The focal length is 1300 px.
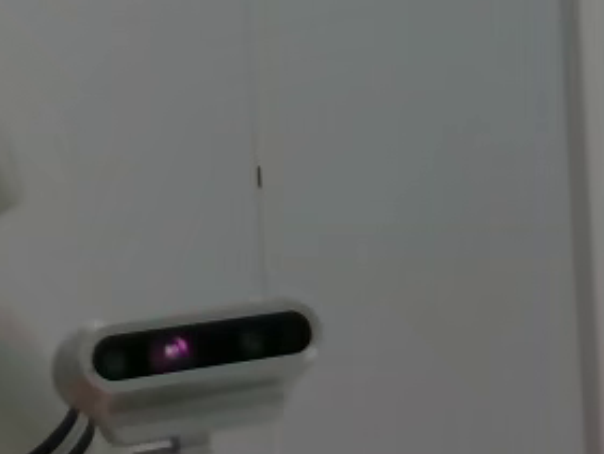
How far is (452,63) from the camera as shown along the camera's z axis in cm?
146.2

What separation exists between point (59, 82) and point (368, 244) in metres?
0.395

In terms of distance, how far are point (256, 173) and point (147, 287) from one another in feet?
0.596

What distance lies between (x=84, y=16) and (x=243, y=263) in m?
0.331

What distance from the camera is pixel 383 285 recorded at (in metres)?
1.482

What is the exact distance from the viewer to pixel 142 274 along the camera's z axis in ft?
4.920

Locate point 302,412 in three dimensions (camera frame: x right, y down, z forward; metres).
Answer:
(0.000, 0.213, 1.496)

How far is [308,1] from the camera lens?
57.83 inches

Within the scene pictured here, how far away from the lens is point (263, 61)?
1476 millimetres

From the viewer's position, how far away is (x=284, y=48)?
1.474 metres

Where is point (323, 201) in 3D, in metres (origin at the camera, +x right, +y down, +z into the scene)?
(0.024, -0.029, 1.482)

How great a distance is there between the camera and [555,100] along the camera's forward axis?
1455 mm

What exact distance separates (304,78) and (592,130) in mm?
328

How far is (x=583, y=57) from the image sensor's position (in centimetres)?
138.9

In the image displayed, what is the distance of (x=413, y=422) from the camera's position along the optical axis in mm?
1487

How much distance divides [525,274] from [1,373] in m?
0.918

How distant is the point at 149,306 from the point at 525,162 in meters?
0.460

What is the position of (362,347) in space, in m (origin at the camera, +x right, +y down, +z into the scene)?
(0.069, 0.138, 1.487)
